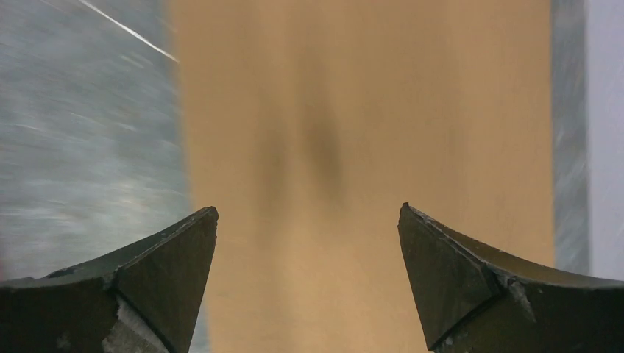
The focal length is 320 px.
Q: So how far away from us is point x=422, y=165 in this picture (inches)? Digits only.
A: 10.3
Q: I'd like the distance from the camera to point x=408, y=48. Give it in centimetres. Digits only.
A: 25.2
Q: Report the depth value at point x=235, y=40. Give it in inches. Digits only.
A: 9.0
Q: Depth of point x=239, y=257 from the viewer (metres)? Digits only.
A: 0.240
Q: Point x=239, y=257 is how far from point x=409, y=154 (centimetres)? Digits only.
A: 15.7
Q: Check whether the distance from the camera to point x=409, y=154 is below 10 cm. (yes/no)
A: No
